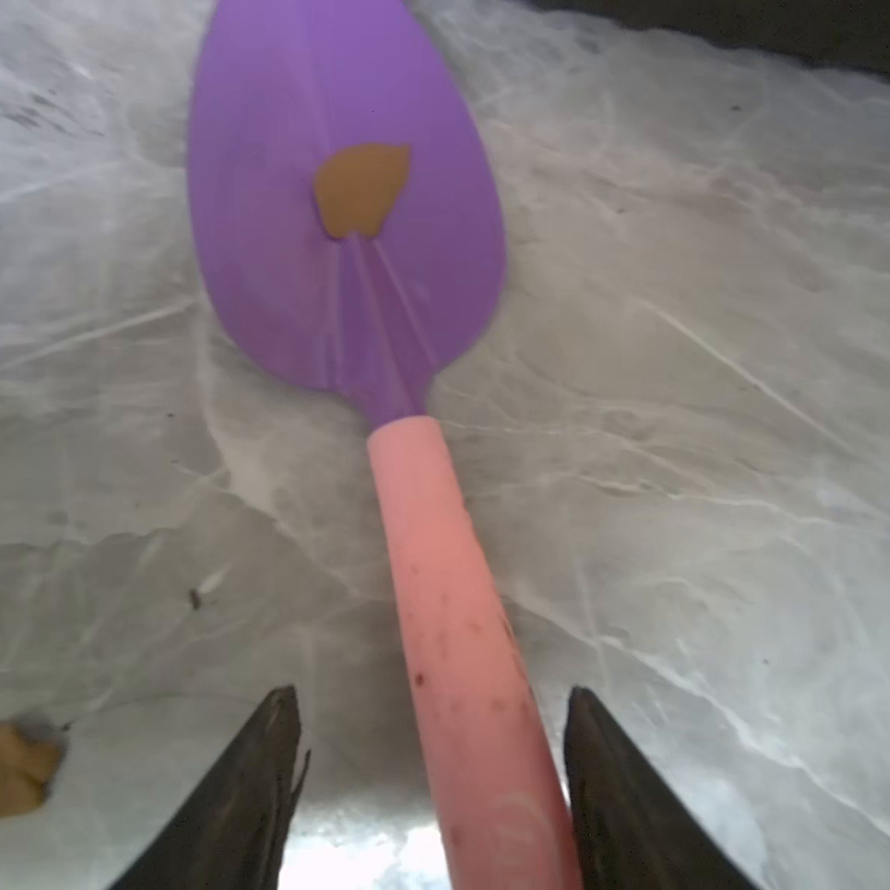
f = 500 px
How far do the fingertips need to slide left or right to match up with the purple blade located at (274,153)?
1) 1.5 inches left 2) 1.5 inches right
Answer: 1)
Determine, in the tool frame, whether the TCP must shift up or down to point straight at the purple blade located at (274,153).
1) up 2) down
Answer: 1)
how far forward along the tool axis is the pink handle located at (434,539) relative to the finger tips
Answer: 0.6 inches.
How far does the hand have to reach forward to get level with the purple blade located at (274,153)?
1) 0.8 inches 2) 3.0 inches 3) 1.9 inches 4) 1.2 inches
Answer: 2)
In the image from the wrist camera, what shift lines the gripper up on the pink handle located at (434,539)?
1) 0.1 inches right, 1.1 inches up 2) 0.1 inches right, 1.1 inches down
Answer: 1)
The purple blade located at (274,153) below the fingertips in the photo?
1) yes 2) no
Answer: 2)
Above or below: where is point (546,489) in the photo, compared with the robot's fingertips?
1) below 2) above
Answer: 2)
